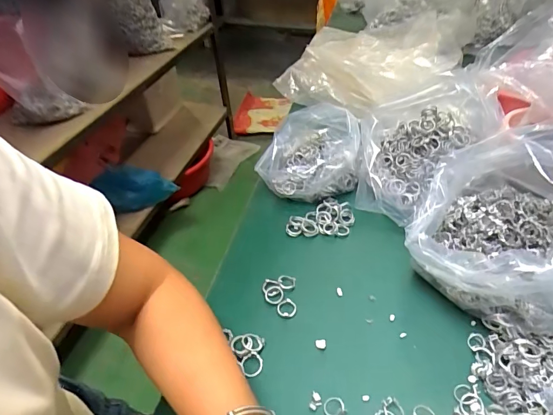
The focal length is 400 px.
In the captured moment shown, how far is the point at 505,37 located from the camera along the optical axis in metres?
0.593

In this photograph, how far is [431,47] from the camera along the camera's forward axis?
0.803 metres

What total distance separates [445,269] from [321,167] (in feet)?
0.741

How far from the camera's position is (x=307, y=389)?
0.373 m

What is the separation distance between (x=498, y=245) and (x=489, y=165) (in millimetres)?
97

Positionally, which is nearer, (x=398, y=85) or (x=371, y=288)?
(x=371, y=288)

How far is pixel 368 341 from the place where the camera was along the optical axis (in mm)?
409

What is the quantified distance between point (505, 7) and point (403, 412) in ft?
3.038

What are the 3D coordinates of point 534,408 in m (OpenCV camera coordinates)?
(0.230, 0.179, 0.333)

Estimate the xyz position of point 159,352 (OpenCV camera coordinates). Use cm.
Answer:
(-8.8, 11.0, 31.0)

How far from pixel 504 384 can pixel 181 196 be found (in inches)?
53.59

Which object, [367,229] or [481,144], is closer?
[481,144]

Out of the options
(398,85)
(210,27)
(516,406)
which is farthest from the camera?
(210,27)

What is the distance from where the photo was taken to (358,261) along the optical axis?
1.592ft

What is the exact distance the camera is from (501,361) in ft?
1.186

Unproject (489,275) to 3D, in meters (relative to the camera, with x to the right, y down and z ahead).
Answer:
(0.189, 0.060, 0.334)

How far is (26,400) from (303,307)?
271 mm

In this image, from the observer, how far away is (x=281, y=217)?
1.804ft

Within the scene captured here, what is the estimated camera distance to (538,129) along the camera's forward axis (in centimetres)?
38.4

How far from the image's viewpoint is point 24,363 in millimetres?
230

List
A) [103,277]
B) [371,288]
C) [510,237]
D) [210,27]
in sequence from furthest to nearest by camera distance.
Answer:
1. [210,27]
2. [371,288]
3. [510,237]
4. [103,277]

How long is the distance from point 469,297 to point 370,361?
0.127 m

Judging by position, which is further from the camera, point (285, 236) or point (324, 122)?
point (324, 122)
